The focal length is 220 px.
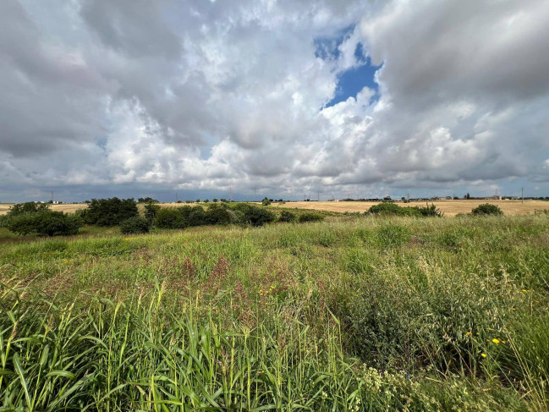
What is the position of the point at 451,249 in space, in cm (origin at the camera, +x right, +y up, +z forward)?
(588, -150, 720)

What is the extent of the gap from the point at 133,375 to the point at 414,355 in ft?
9.56

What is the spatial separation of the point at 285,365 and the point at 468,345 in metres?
2.24

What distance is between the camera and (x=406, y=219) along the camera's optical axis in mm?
14115

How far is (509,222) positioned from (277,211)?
4716 cm

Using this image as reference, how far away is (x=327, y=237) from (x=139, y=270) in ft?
25.2

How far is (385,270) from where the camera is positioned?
14.0 feet

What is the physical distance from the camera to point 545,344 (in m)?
2.04

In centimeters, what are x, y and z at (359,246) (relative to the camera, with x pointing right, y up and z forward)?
(324, -158, 822)

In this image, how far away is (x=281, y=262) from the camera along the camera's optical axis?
18.5 ft

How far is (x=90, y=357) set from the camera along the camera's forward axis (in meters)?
1.90

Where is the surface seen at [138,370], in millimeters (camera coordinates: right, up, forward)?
(-1080, -1320, 1727)

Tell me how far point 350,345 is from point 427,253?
5180 millimetres

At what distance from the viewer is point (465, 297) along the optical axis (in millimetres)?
2905

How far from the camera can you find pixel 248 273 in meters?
5.44

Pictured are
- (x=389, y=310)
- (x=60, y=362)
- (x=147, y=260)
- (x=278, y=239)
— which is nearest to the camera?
(x=60, y=362)

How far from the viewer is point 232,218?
1440 inches

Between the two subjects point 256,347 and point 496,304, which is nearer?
point 256,347

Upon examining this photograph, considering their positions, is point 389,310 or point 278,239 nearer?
point 389,310

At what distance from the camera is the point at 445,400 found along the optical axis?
1639 millimetres

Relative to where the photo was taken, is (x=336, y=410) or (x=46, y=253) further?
(x=46, y=253)

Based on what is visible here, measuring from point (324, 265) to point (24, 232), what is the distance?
35.4 meters

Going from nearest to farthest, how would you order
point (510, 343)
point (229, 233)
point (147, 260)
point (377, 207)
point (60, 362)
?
point (60, 362)
point (510, 343)
point (147, 260)
point (229, 233)
point (377, 207)
